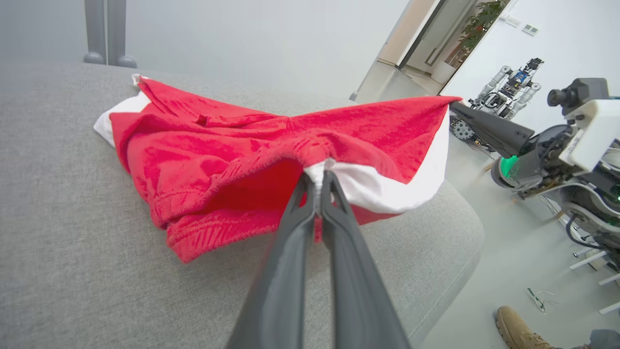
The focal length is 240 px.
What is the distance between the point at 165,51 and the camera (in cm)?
62.5

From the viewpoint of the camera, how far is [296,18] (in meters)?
0.76

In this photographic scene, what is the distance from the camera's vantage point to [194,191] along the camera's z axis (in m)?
0.17

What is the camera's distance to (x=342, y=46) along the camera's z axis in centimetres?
95.1

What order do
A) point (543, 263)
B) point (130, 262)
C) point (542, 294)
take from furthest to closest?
point (543, 263) → point (542, 294) → point (130, 262)

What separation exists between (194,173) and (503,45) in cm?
374.0

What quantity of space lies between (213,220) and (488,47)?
3.81 meters

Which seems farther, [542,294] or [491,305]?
[542,294]

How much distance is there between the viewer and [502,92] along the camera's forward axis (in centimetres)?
247.5

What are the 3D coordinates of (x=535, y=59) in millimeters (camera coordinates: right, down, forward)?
(2358, -1122, 2354)

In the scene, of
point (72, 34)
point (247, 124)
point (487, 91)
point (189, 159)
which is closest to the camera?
point (189, 159)

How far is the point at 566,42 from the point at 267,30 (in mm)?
3201

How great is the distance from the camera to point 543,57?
7.779 ft

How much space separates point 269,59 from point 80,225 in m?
0.77

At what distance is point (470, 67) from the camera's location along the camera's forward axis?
3.04 meters

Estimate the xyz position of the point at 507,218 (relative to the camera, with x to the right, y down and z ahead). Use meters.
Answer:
(1.268, 0.338, 1.472)

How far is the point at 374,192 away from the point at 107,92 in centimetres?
32.6

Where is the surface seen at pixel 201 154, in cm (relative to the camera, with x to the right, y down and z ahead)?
(-10.2, -1.1, 21.9)

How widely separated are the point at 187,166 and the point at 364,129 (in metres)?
0.18

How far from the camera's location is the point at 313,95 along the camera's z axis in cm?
57.1

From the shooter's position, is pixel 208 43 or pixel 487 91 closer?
pixel 208 43

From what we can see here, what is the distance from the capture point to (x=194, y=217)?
0.506 feet

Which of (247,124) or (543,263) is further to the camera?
(543,263)
